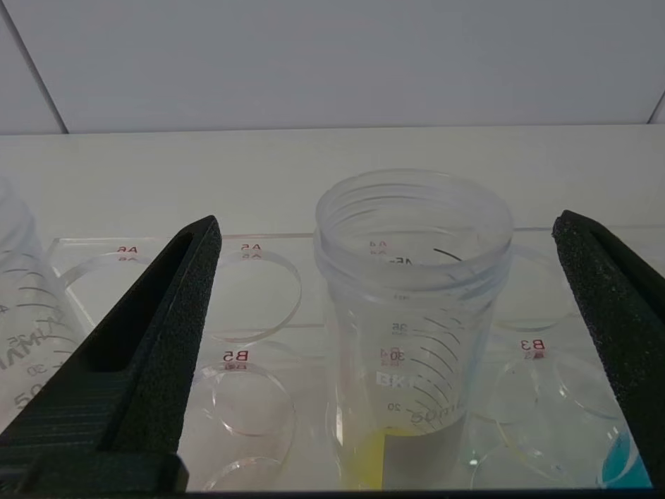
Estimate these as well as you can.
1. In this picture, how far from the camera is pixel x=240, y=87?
Approximately 46.8 centimeters.
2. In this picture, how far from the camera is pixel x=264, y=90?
Approximately 46.9 centimeters.
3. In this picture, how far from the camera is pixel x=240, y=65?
Approximately 45.0 centimeters.
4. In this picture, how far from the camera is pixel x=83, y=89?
Approximately 46.8 centimeters.
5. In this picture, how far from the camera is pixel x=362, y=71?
Approximately 45.4 centimeters.
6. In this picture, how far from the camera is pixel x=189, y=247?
Approximately 10.8 centimeters.
